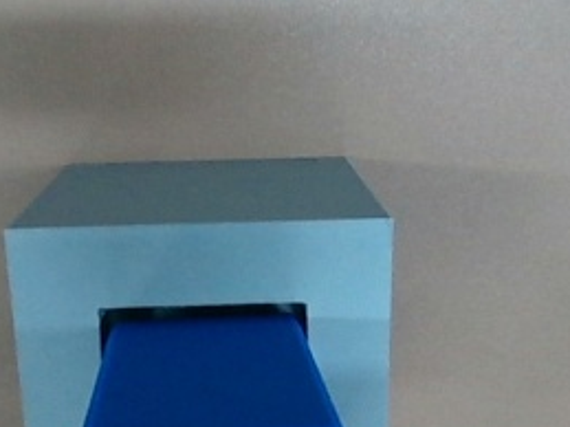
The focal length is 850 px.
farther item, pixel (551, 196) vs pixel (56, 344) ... Pixel (551, 196)
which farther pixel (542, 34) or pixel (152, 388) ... Pixel (542, 34)
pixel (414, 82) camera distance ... 26.9 cm
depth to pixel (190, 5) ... 25.9 cm
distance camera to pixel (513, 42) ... 26.8 cm
